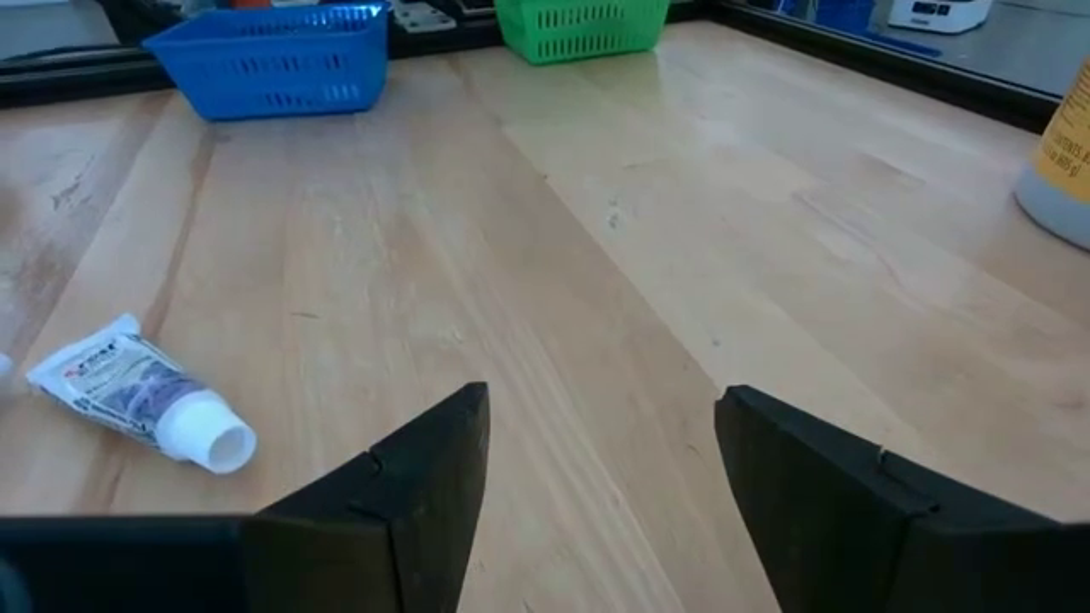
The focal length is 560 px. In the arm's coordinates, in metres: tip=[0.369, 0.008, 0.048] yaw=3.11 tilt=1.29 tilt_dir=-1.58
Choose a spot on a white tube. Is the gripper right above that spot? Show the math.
White tube: pixel (111, 377)
Spot straight below the gripper: (608, 558)
Error right in the picture ≈ -0.153 m
Error up in the picture ≈ 0.053 m
Picture right, in the arm's axes = (cos(yaw), sin(yaw)) = (cos(3.11), sin(3.11)) = (-1.000, 0.032)
Picture up, in the arm's axes = (-sin(yaw), cos(yaw)) = (-0.032, -1.000)
Move = error right · picture right + error up · picture up = -0.153 · (-1.000, 0.032) + 0.053 · (-0.032, -1.000) = (0.151, -0.058) m
Target = tip + move = (0.369, 0.008) + (0.151, -0.058) = (0.520, -0.050) m
Distance to move = √(0.151² + (-0.058)²) = 0.162 m
Lined up (within 0.02 m)? 0.162 ≥ 0.02, so no
